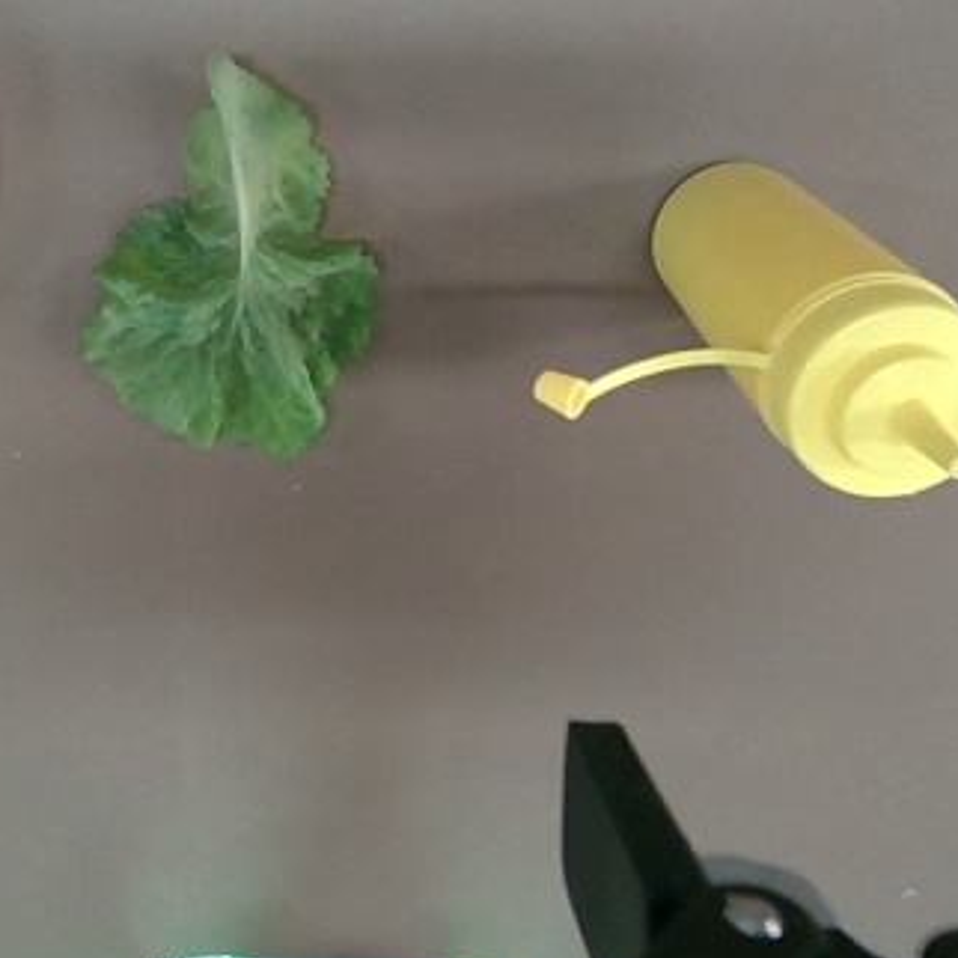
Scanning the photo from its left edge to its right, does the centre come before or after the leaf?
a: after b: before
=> a
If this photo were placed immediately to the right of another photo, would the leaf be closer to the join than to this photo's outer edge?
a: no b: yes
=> b
